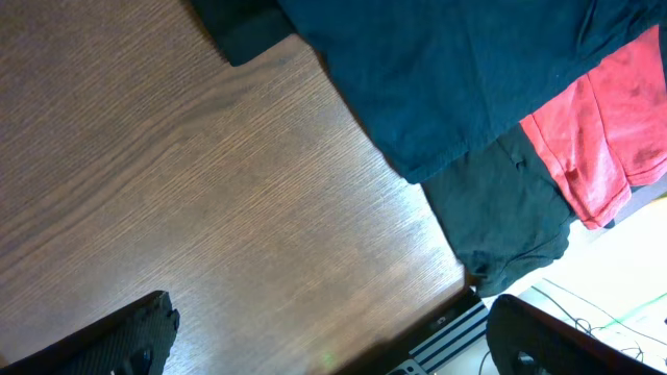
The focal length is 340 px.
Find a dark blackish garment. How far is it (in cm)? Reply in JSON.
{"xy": [505, 217], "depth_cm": 34.2}
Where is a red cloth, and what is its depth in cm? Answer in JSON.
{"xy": [596, 130], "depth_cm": 31.5}
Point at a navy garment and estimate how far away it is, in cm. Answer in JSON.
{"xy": [448, 67], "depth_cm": 25.9}
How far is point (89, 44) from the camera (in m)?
0.22
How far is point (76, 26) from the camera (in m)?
0.22
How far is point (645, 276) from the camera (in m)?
0.45
